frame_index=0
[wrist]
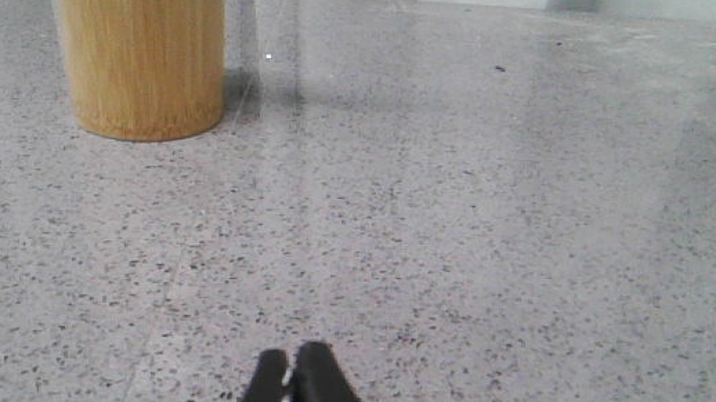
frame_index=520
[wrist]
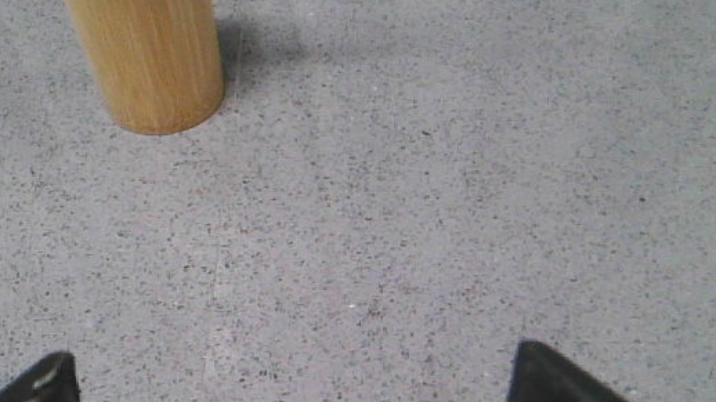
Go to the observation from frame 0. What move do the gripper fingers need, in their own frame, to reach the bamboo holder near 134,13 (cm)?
7.6 centimetres to the left, 4.7 centimetres up, 22.1 centimetres forward.
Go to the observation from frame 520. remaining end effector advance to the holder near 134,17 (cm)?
27.8 centimetres.
